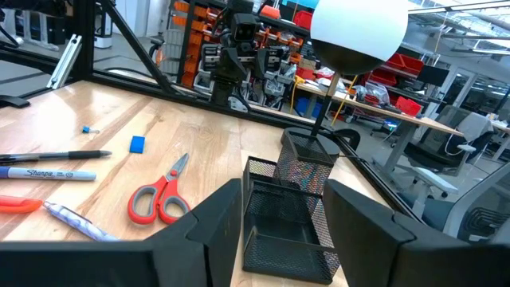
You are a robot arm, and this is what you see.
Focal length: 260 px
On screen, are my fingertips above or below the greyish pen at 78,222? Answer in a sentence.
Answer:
The fingertips appear above the greyish pen at 78,222 in the photo.
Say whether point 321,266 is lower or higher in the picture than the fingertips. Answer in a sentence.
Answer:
In the picture, point 321,266 appears lower than the fingertips.
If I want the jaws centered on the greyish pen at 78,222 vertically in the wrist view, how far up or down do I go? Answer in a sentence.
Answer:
Relative to where the jaws point in the wrist view, the greyish pen at 78,222 is 11.1 centimeters down.
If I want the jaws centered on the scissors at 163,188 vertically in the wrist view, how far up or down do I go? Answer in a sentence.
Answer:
Relative to where the jaws point in the wrist view, the scissors at 163,188 are 12.7 centimeters down.
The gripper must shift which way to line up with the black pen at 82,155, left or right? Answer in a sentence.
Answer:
For alignment with the black pen at 82,155, the direction of travel is left.
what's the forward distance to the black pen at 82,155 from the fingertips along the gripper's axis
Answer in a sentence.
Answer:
Depth-wise, along the approach, the black pen at 82,155 lies in front of the fingers by 24.3 centimeters.
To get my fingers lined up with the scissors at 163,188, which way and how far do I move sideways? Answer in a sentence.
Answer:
The lateral offset of the scissors at 163,188 from the gripper fingertips is 13.9 centimeters to the left.
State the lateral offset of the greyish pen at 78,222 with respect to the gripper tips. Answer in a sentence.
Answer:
Laterally, the greyish pen at 78,222 lies away from the gripper tips by 19.3 centimeters to the left.
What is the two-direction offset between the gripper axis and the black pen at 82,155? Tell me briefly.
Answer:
Shift 26.1 centimeters to the left and 8.8 centimeters down.
